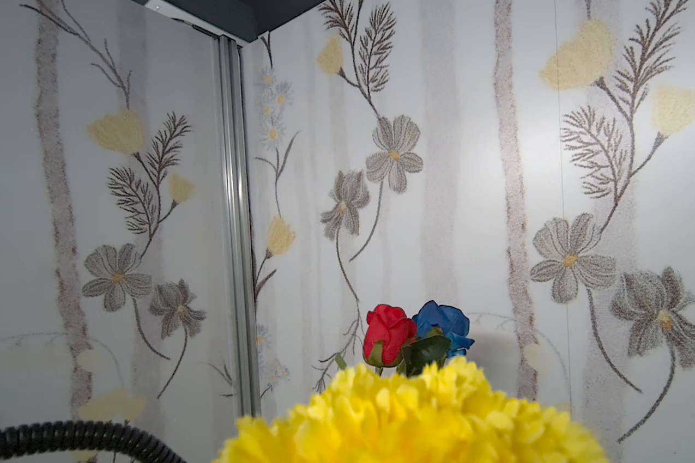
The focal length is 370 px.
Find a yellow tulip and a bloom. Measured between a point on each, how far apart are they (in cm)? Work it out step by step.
Yellow tulip: at (578, 64), depth ≈ 43.6 cm
Bloom: at (567, 266), depth ≈ 45.1 cm
Gap in the image plane ≈ 22.3 cm
Depth gap = 45.1 - 43.6 = 1.5 cm
Distance = √(gap in the image plane² + depth gap²) = √(22.3² + 1.5²) = 22.4 cm
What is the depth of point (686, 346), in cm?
39.0
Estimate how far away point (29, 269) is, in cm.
50.9
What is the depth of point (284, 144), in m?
0.701
